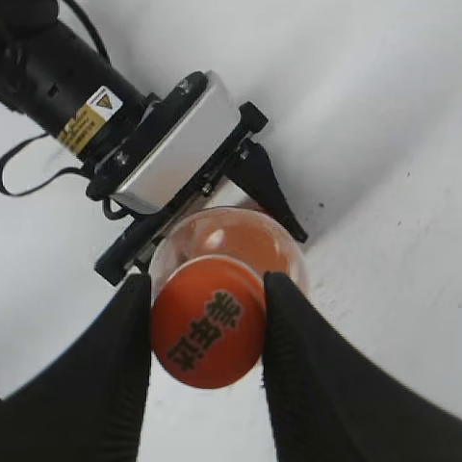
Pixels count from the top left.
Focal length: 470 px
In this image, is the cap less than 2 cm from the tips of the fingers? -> yes
